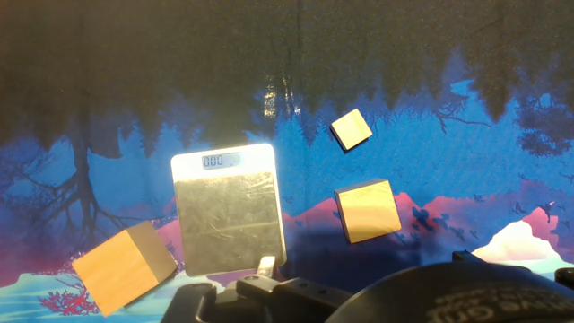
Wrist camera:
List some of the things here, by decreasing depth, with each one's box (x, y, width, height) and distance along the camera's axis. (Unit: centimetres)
- silver digital scale: [171, 144, 115, 132], 41.2 cm
- wooden block: [331, 109, 41, 41], 39.5 cm
- wooden block: [335, 179, 67, 64], 37.8 cm
- wooden block: [73, 221, 104, 95], 37.1 cm

